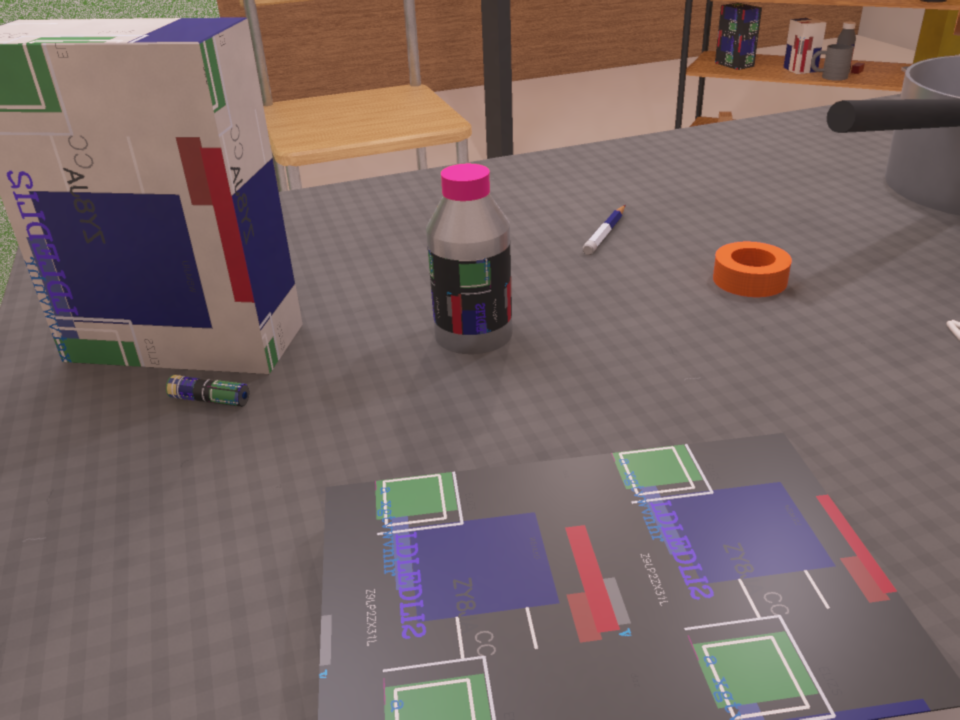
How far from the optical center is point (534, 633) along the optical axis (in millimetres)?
335

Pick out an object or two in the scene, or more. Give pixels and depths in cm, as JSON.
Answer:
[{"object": "battery", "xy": [207, 390], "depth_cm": 51.5}, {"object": "pencil", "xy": [602, 231], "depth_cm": 69.2}]

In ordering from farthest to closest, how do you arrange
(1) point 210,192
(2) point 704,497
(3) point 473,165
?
(3) point 473,165
(1) point 210,192
(2) point 704,497

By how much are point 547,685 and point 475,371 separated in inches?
10.05

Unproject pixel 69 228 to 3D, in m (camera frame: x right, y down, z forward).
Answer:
(-0.250, -0.080, 0.511)

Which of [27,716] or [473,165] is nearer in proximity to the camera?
[27,716]

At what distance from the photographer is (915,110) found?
2.030 feet

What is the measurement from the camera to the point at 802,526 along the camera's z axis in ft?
1.24

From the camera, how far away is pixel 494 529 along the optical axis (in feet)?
1.26

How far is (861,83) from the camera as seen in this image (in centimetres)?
219.5

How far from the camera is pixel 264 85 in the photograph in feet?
6.69

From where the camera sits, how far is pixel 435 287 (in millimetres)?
546

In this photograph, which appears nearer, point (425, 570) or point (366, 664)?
point (366, 664)

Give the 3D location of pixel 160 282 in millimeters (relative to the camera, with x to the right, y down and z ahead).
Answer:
(-198, -48, 522)

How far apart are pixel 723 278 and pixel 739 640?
34.1 centimetres

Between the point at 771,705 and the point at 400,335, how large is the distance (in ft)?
1.15

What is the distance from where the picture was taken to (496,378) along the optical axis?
53.4 cm

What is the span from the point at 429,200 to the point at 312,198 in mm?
114
